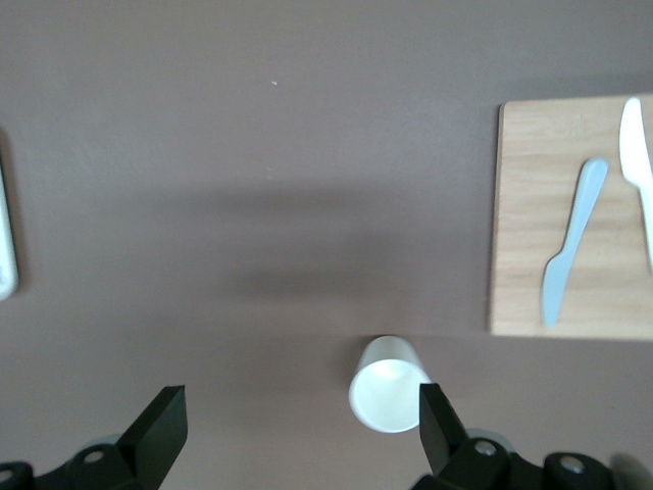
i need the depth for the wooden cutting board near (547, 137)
14.9 inches
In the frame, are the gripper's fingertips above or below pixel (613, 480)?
Above
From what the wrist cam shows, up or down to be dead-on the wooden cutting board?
Up
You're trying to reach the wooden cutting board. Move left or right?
Right
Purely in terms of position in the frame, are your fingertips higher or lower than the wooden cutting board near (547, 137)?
Lower
